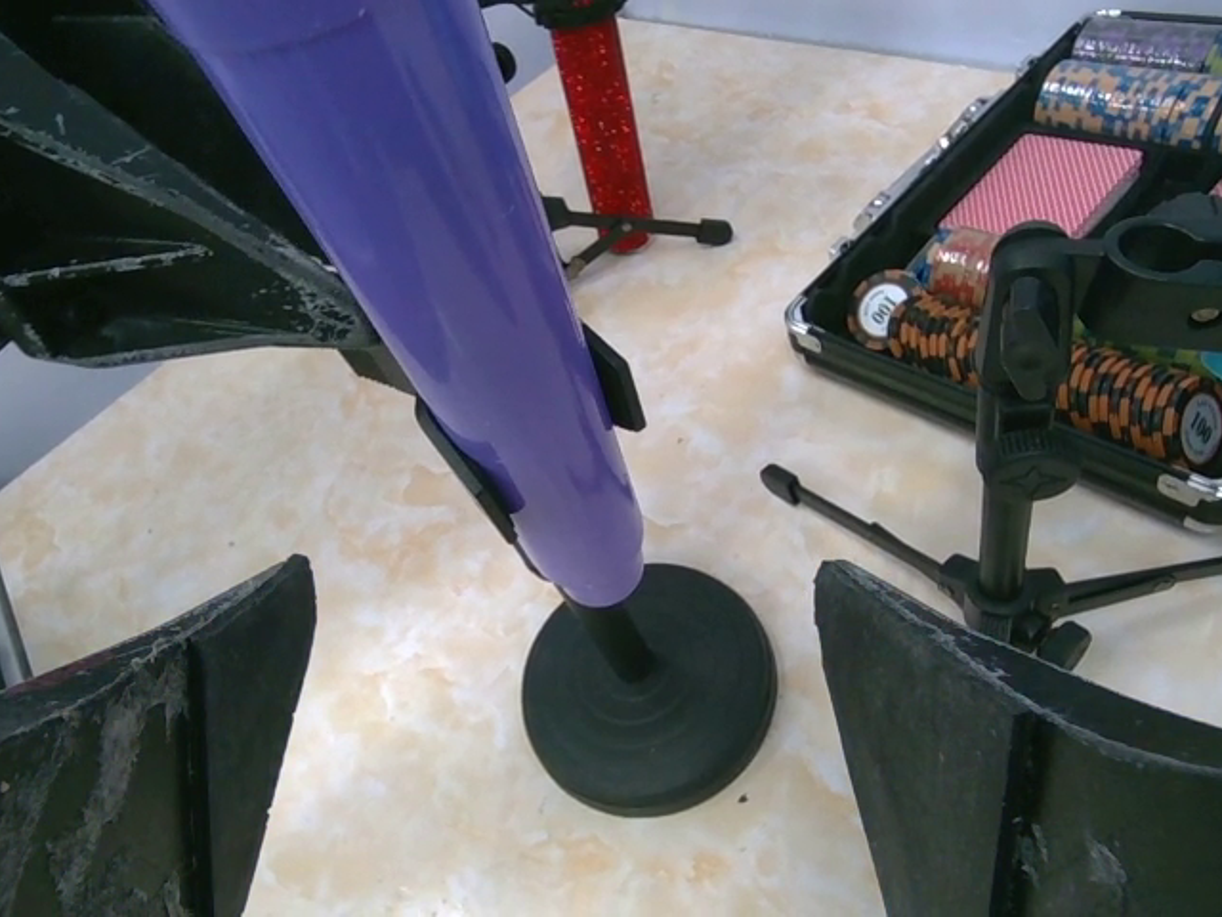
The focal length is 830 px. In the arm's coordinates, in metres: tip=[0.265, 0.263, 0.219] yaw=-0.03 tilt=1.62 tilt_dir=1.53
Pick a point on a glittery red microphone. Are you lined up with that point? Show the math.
Glittery red microphone: at (602, 106)
Going straight down, the gripper lands at: (755, 898)
Gap right in the picture ≈ -0.015 m
Gap up in the picture ≈ 0.395 m
Picture right, in the arm's axes = (cos(yaw), sin(yaw)) = (cos(-0.03), sin(-0.03)) = (1.000, -0.030)
Picture up, in the arm's axes = (-sin(yaw), cos(yaw)) = (0.030, 1.000)
Move = gap right * picture right + gap up * picture up = -0.015 * (1.000, -0.030) + 0.395 * (0.030, 1.000) = (-0.003, 0.395) m
New position = tip + move = (0.265, 0.263) + (-0.003, 0.395) = (0.262, 0.658) m
Distance to move = sqrt((-0.003)^2 + 0.395^2) = 0.395 m
Lined up (within 0.02 m)? 0.395 >= 0.02, so no
